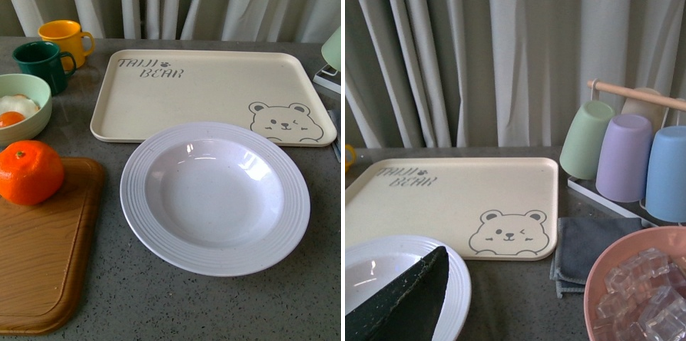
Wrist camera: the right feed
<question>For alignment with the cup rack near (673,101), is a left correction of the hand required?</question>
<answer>No</answer>
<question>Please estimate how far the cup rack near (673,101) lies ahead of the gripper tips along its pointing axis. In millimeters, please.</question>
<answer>Looks like 360 millimeters.</answer>
